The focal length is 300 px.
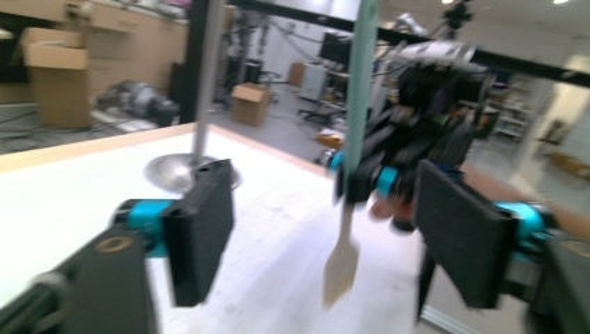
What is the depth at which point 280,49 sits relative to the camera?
4161mm

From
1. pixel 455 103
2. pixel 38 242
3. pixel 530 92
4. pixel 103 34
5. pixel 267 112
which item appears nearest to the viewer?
pixel 455 103

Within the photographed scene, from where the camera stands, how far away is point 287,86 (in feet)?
14.282

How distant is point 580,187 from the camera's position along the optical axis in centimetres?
375.1

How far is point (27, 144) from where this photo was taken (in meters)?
1.717

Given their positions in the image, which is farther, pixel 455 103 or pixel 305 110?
pixel 305 110

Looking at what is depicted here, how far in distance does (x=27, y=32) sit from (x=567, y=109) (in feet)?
18.803

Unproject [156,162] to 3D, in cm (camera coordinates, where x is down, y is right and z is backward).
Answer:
(-0.8, -22.5, -49.0)

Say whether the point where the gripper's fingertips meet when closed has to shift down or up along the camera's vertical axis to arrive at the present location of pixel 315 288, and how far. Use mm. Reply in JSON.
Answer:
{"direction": "down", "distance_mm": 123}

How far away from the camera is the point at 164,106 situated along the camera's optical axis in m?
2.403

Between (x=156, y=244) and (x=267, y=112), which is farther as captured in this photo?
(x=267, y=112)

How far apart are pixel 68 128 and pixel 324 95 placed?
2.721 metres

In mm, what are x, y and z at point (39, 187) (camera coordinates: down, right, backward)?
(25, -310, -364)

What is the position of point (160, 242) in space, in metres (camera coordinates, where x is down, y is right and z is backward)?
(0.020, -0.035, -0.078)

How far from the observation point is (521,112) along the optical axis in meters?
4.298

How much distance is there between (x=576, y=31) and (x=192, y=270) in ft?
18.605

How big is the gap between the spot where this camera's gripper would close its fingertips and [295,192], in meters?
0.411

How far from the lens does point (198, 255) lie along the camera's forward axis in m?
0.077

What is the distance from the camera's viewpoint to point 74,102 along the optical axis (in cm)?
194.9

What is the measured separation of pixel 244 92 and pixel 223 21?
2.576 m

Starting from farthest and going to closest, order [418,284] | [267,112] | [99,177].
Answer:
[267,112]
[99,177]
[418,284]

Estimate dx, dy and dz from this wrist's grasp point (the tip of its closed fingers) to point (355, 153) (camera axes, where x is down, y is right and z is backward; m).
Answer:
(-0.015, 0.027, -0.070)

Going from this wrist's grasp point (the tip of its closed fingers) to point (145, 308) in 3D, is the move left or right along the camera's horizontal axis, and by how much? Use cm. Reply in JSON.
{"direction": "left", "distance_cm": 3.5}

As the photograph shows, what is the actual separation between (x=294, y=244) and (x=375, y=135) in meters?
0.202

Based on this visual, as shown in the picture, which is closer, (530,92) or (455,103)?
(455,103)

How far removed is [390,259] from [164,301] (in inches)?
11.17

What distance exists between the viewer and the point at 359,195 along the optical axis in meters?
0.190
